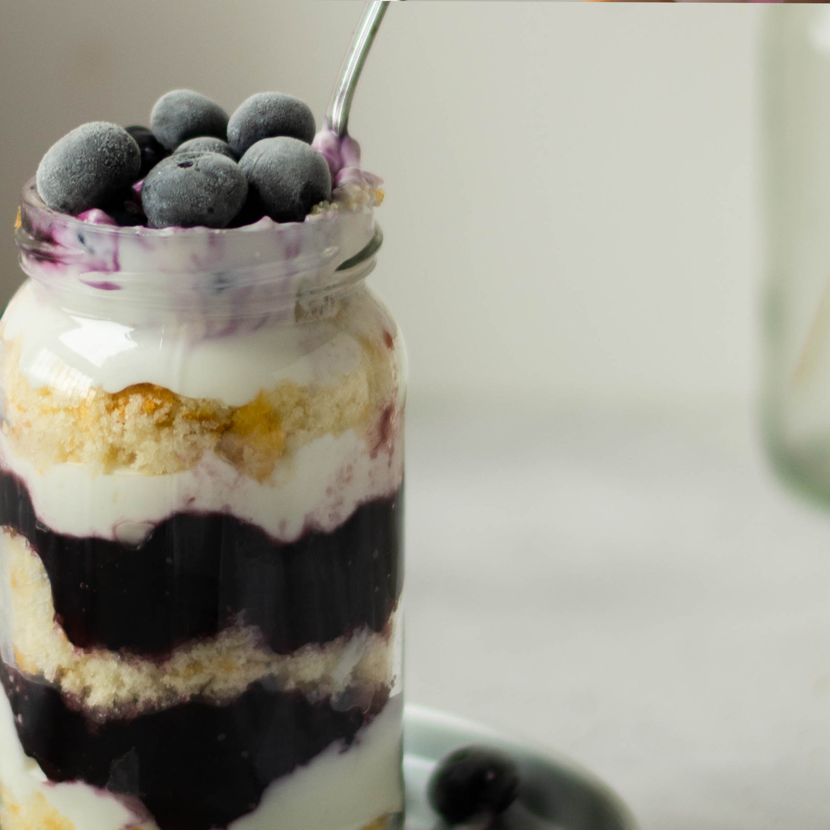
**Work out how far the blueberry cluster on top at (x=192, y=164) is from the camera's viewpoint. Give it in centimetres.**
34.4

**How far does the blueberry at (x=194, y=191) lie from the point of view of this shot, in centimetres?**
34.1

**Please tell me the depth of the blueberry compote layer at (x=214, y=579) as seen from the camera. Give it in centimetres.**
35.6

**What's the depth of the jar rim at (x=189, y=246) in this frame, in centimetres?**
34.2

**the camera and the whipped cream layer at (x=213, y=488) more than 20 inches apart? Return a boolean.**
false

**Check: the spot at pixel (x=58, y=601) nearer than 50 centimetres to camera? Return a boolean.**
true

